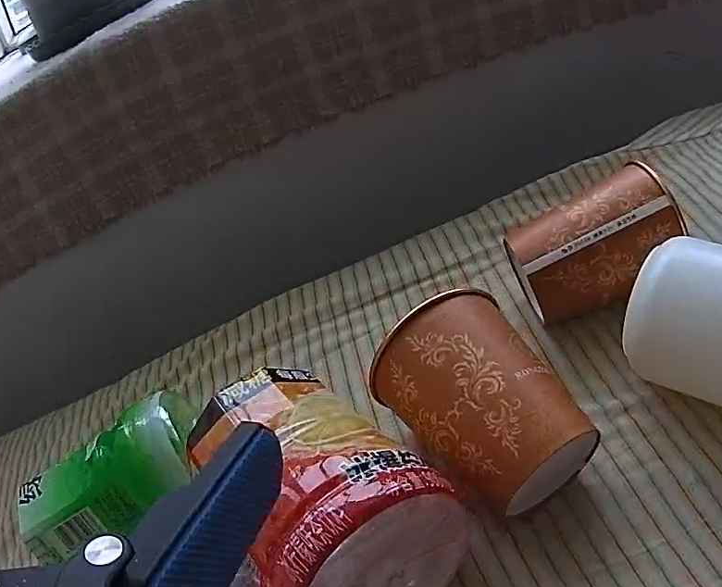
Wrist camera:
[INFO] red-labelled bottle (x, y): (350, 537)
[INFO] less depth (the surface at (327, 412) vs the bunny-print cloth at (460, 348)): Not in frame
